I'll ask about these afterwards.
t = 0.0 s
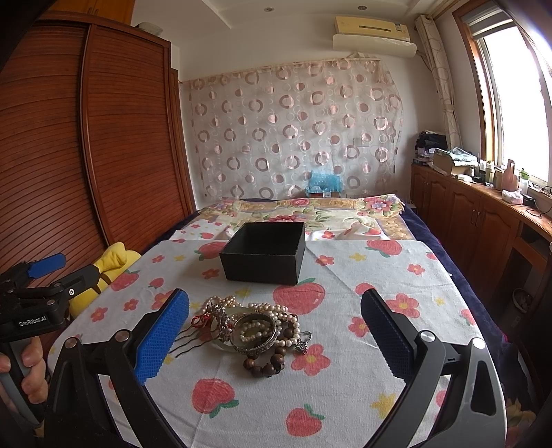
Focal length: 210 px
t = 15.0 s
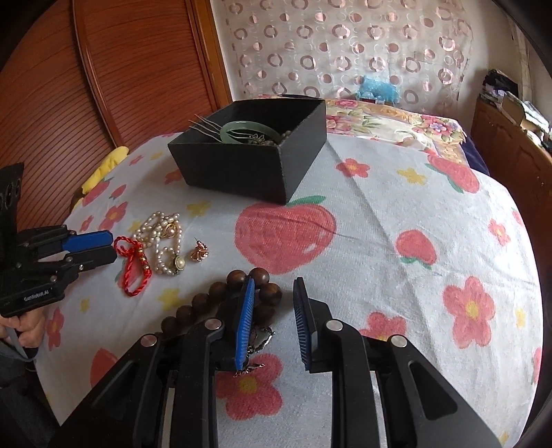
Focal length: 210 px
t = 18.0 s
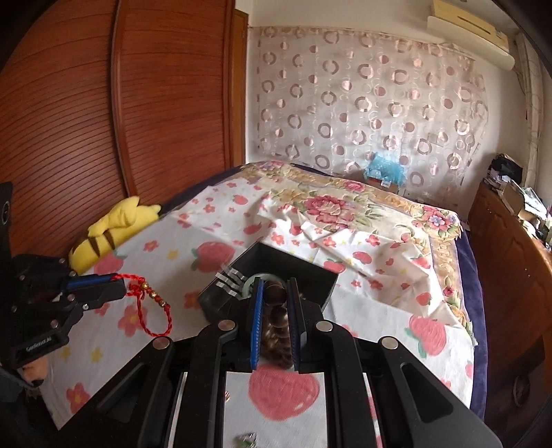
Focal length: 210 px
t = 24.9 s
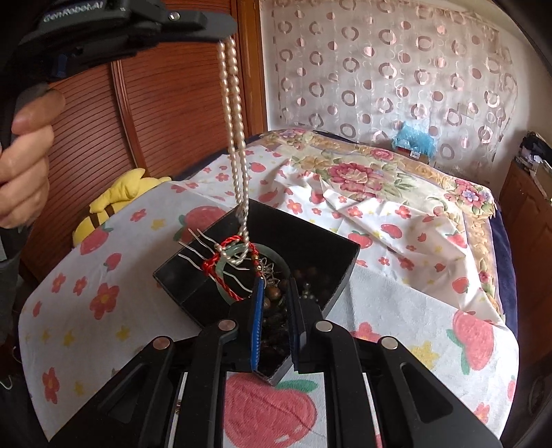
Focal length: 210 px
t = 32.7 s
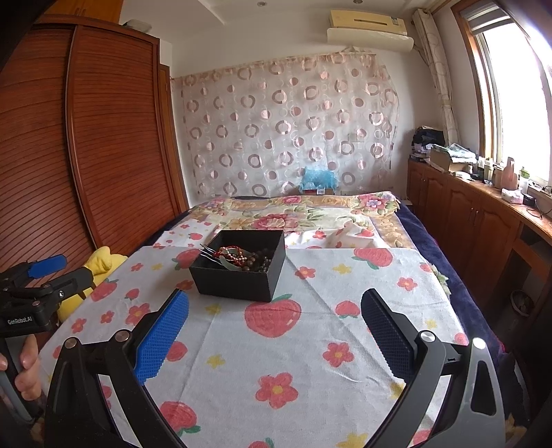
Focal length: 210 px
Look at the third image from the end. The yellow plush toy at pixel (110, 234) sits 0.53 meters from the camera.
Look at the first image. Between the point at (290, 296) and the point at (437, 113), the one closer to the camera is the point at (290, 296).
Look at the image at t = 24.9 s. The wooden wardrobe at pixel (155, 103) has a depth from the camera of 0.68 meters.
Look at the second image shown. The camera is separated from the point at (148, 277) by 0.15 meters.
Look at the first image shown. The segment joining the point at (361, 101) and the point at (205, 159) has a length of 1.79 meters.
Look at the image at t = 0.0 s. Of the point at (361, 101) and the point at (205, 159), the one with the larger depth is the point at (205, 159).
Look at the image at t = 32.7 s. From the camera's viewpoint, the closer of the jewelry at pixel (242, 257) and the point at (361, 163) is the jewelry at pixel (242, 257).
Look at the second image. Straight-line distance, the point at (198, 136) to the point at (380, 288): 0.23 meters.
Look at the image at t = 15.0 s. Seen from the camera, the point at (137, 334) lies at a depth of 0.12 meters.
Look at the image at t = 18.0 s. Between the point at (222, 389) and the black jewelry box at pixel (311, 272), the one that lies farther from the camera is the black jewelry box at pixel (311, 272).
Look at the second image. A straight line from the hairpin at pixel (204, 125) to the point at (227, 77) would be 2.27 meters long.
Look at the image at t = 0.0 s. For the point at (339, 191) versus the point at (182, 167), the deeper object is the point at (339, 191).
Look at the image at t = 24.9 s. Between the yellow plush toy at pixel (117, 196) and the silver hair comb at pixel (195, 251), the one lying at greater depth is the yellow plush toy.
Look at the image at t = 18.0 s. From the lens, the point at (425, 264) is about 0.58 meters away.
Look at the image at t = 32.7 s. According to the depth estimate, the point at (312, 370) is 0.20 meters from the camera.
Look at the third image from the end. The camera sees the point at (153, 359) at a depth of 0.06 meters.
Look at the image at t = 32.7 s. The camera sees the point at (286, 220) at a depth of 1.25 meters.
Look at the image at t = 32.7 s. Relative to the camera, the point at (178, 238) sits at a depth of 1.02 meters.
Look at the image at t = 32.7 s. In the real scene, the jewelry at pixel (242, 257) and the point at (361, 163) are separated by 1.95 meters, point to point.
